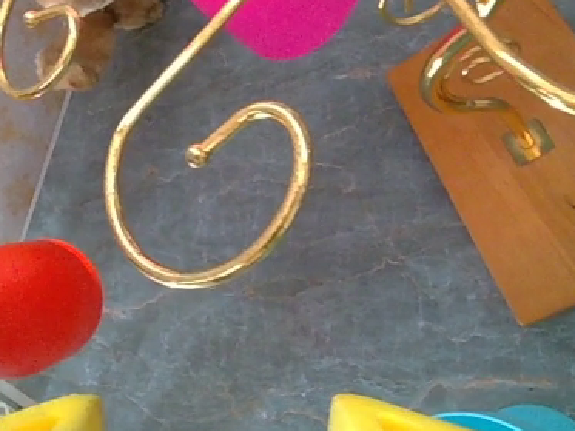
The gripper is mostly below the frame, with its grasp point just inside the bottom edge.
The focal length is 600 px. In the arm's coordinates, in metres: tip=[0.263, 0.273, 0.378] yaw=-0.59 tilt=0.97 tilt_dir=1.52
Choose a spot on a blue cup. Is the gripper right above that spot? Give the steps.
Blue cup: pixel (537, 428)
Where the gripper would land: (570, 409)
Error right in the picture ≈ -0.019 m
Error up in the picture ≈ -0.011 m
Picture right, in the arm's axes = (cos(yaw), sin(yaw)) = (cos(-0.59), sin(-0.59)) = (0.831, -0.556)
Picture up, in the arm's axes = (-sin(yaw), cos(yaw)) = (0.556, 0.831)
Move = error right × picture right + error up × picture up = -0.019 × (0.831, -0.556) + (-0.011) × (0.556, 0.831) = (-0.022, 0.001) m
Goal = tip + move = (0.263, 0.273) + (-0.022, 0.001) = (0.241, 0.274) m
Length of the move = √((-0.022)² + 0.001²) = 0.022 m
Lined up (within 0.02 m)? 0.022 ≥ 0.02, so no
